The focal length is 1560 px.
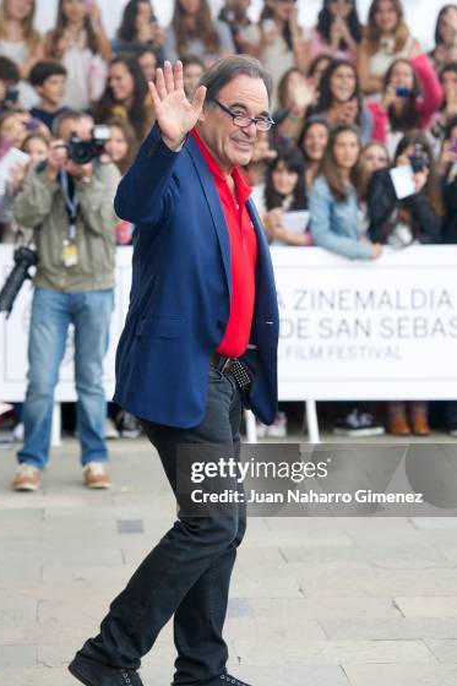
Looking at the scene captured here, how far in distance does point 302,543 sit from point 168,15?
5.62 meters

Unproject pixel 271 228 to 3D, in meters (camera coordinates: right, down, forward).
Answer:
(0.29, -0.77, 10.48)

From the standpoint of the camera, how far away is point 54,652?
5416 millimetres

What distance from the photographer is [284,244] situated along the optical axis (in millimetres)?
10582

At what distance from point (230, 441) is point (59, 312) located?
13.4 feet

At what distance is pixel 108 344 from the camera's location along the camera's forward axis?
9182mm

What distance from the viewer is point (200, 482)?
15.1ft

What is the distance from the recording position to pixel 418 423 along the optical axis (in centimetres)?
1080

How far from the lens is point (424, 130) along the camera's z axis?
11641 millimetres

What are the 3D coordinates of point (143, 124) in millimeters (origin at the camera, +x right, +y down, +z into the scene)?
(-603, -1559, 11124)

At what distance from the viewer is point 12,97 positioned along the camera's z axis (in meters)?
11.1

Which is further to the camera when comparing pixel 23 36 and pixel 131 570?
pixel 23 36

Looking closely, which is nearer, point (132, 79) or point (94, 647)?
point (94, 647)

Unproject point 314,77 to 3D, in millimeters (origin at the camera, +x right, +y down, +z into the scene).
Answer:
(632, -1954, 11498)

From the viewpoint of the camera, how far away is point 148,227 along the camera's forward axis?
4562mm

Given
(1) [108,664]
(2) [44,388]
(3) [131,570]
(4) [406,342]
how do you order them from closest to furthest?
(1) [108,664] → (3) [131,570] → (2) [44,388] → (4) [406,342]

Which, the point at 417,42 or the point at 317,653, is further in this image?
the point at 417,42

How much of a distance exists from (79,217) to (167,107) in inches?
171

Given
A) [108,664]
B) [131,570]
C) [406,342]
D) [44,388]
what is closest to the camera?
[108,664]

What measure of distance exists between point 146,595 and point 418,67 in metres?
7.91

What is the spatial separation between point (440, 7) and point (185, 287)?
8049mm

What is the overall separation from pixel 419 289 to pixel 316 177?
1.04 metres

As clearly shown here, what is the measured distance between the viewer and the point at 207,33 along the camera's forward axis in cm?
1169
